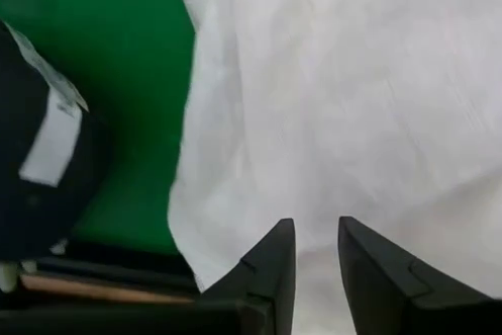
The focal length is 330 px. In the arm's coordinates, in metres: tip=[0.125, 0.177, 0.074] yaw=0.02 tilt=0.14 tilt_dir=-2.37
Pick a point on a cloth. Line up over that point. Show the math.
Cloth: pixel (399, 112)
Where the gripper would land: (317, 151)
Error right in the picture ≈ 0.042 m
Error up in the picture ≈ 0.023 m
Picture right, in the arm's axes = (cos(yaw), sin(yaw)) = (cos(0.02), sin(0.02)) = (1.000, 0.020)
Picture up, in the arm's axes = (-sin(yaw), cos(yaw)) = (-0.020, 1.000)
Move = error right × picture right + error up × picture up = 0.042 × (1.000, 0.020) + 0.023 × (-0.020, 1.000) = (0.042, 0.024) m
Target = tip + move = (0.125, 0.177) + (0.042, 0.024) = (0.167, 0.201) m
Length of the move = √(0.042² + 0.024²) = 0.048 m
Lined up to begin with (within 0.02 m)? 0.048 ≥ 0.02, so no
